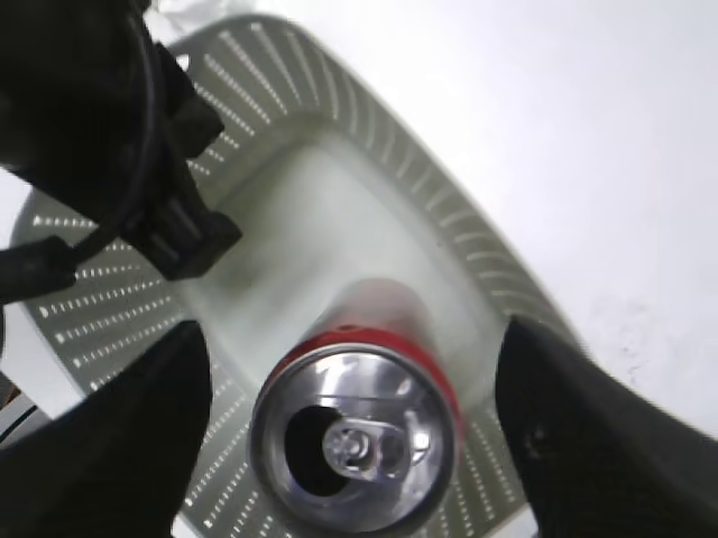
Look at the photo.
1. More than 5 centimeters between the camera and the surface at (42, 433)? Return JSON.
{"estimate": true}
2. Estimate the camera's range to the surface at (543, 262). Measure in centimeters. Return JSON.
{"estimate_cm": 33.4}
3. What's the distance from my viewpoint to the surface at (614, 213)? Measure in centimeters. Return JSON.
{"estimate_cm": 33.2}
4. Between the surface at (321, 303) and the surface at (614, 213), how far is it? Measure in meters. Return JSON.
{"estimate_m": 0.183}
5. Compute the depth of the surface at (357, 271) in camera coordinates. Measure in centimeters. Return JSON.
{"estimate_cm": 31.9}
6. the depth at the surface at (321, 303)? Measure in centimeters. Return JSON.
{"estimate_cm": 31.7}
